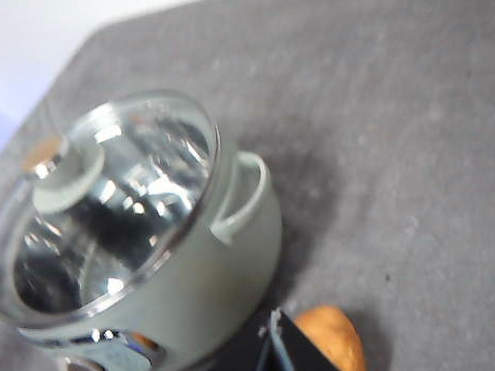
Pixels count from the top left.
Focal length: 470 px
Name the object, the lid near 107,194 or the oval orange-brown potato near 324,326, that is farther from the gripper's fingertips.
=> the lid
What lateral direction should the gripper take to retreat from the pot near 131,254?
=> right
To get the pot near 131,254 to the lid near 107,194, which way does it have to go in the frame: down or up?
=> up
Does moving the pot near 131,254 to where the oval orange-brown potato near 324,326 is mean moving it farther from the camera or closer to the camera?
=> closer
